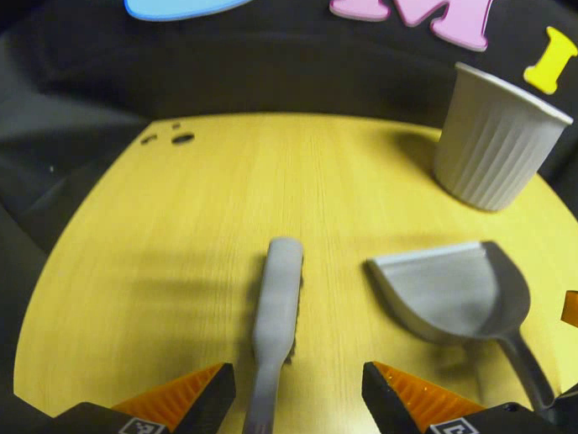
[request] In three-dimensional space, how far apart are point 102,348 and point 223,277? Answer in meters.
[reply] 0.170 m.
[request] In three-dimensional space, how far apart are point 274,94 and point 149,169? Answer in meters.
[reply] 0.310 m.
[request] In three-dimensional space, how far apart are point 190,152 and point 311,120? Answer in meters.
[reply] 0.287 m.
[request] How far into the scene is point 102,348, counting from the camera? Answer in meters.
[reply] 0.204 m.
